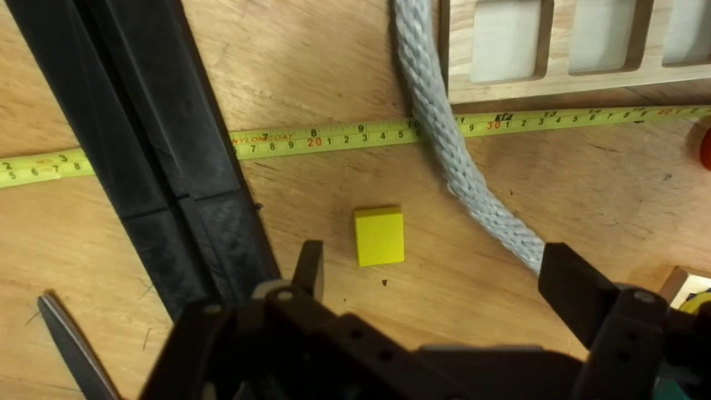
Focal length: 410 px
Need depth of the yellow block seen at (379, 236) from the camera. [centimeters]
23.1
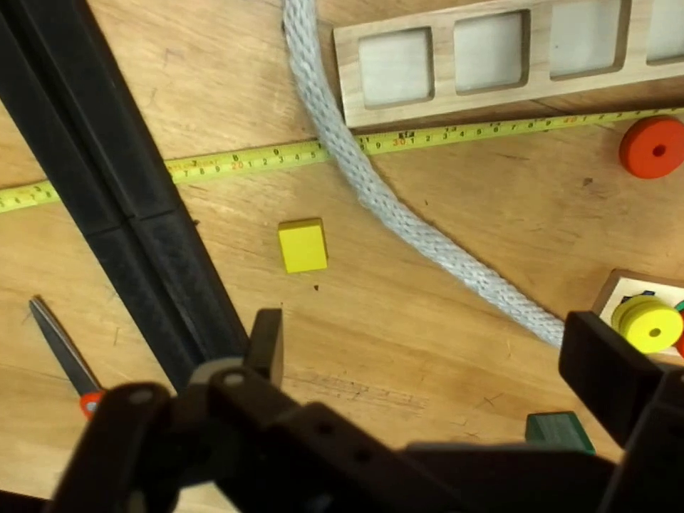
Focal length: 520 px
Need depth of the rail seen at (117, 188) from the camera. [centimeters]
31.1
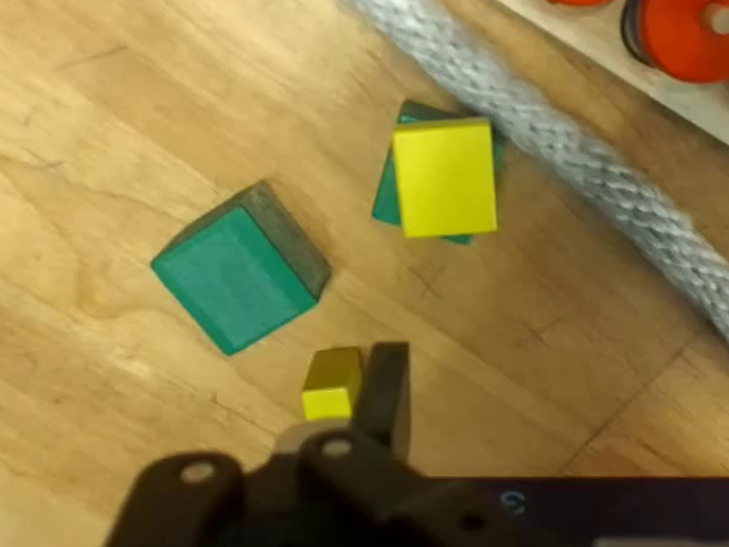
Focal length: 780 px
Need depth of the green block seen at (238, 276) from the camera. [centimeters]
22.3
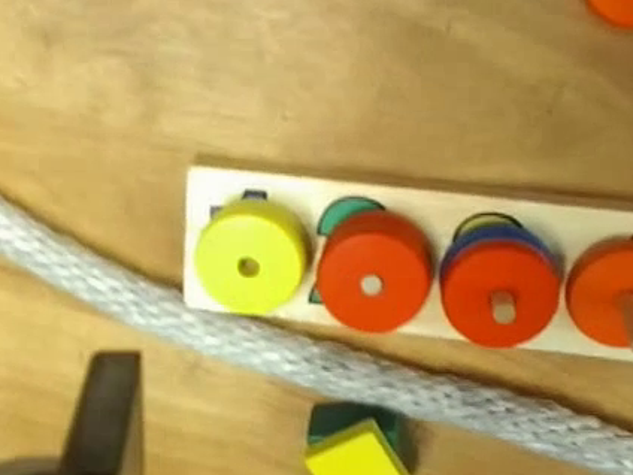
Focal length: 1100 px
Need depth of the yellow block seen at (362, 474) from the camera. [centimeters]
38.6
